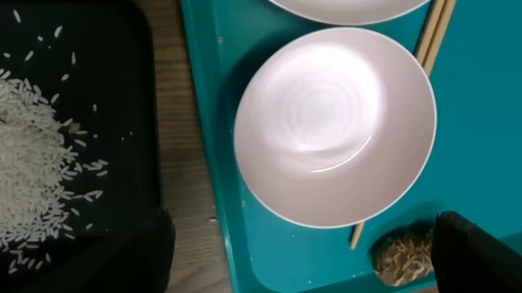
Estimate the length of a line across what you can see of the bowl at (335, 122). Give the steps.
Physical span ≈ 11.9 cm
Edge pixels: (241, 174), (428, 81)
Apparent span = sqrt((428 - 241)^2 + (174 - 81)^2) = 209 px
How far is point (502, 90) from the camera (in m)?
0.290
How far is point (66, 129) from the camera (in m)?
0.220
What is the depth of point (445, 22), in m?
0.255
